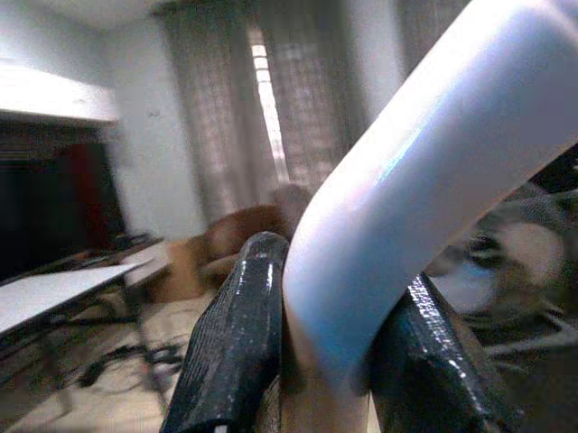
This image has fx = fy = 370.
camera to pixel 353,365 distance pls
(Unit: cm) Leave out the unit.
6.6

Give me the difference in range between pixel 521,290 and pixel 265,280, the first being farther. (Unit: cm) Leave out the unit.
82.7

What is the distance between the camera and pixel 440,43 (cm)? Leave out the unit.
6.2

How far into the scene is pixel 311,347, counting from the camera (cm)? Leave out the unit.
6.5

distance camera pixel 328,245
(Unit: cm) Leave out the unit.
6.2

